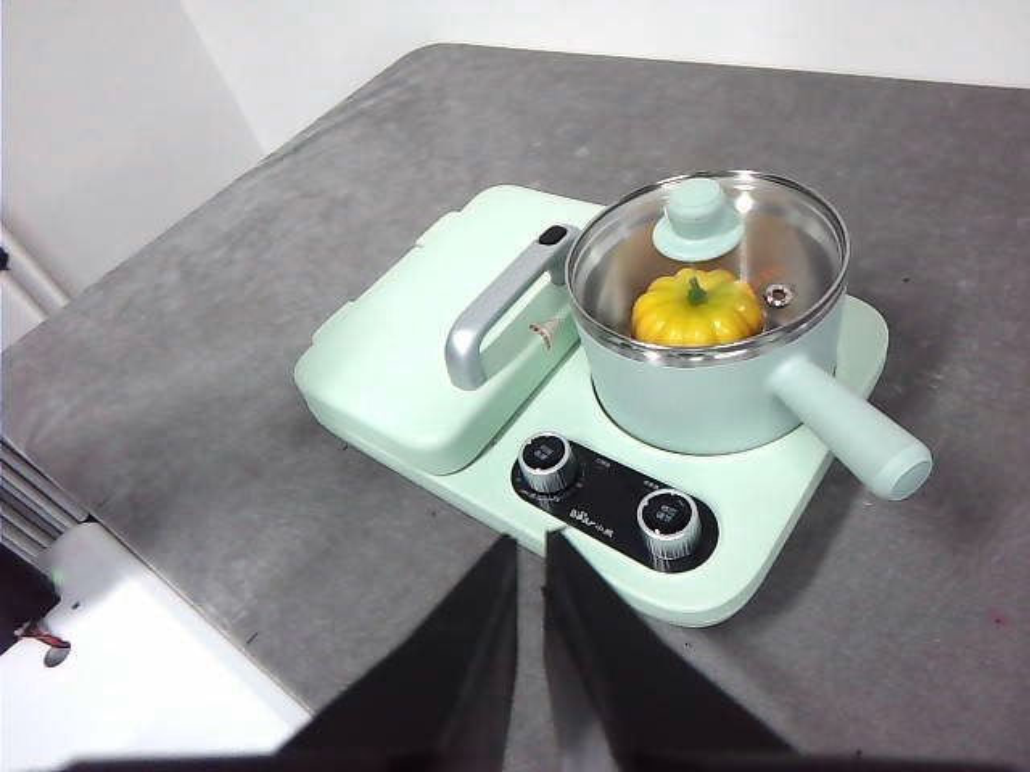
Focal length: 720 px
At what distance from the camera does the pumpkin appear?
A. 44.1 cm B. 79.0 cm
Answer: A
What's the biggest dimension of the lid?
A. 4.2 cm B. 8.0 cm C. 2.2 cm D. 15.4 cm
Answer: D
